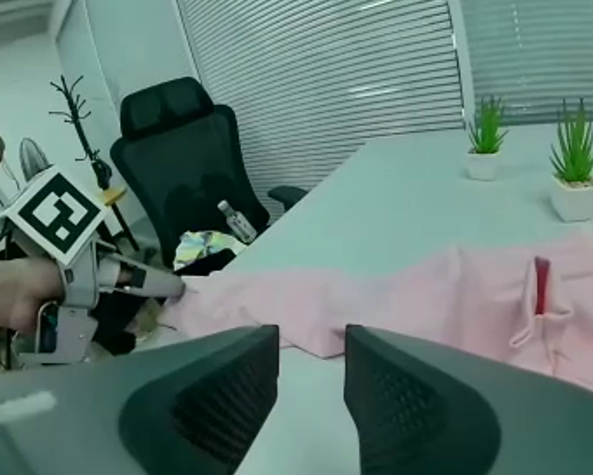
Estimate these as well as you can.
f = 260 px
1. What's the distance from my viewpoint to pixel (192, 58)? Answer in a sentence.
Its depth is about 103.7 centimeters.
2. How much distance separates the camera from pixel (164, 178)? Answer in a sentence.
The camera is 96.8 centimeters from pixel (164, 178).
3. Which is nearer to us in this shot, pixel (206, 158) or pixel (545, 82)? Tell me briefly.
Going with pixel (545, 82).
4. What depth would a depth sensor at the camera report for pixel (323, 130)? Tell me briefly.
Close to 92.8 centimeters.
5. what is distance between pixel (206, 158) and pixel (545, 82)
Answer in a sentence.
It's about 118.3 centimeters.
6. Which is the far one, pixel (422, 196) or pixel (239, 114)? Answer in a sentence.
My answer is pixel (239, 114).
